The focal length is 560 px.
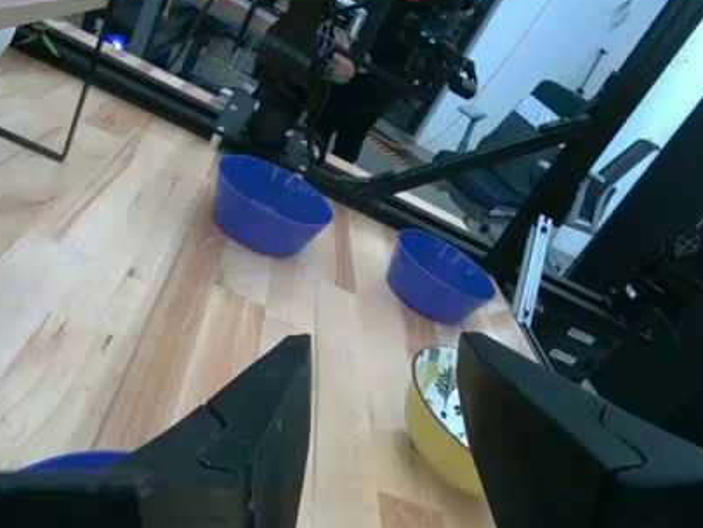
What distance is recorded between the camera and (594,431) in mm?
68

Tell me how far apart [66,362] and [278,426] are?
0.913 ft

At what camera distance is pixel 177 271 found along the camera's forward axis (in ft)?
1.406

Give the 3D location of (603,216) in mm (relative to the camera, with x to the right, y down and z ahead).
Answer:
(1505, -285, 3391)

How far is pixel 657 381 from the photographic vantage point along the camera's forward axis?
8.164 ft

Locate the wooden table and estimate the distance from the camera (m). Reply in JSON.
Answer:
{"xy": [40, 294], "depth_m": 0.337}

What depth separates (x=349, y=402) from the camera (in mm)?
404

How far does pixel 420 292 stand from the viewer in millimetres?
570

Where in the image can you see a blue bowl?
(84,461)

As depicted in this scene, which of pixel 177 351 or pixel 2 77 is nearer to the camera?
pixel 177 351

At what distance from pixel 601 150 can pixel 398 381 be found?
0.448 meters

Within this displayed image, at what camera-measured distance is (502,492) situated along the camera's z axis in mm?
87

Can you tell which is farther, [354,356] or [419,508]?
[354,356]

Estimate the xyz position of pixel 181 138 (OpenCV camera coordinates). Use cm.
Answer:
(-19.8, -14.6, 64.7)

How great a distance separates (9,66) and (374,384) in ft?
1.639

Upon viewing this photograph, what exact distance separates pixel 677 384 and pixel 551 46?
2.575 m

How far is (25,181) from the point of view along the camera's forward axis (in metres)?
0.424

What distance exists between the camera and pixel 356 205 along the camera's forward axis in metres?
0.739

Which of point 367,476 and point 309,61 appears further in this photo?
point 309,61
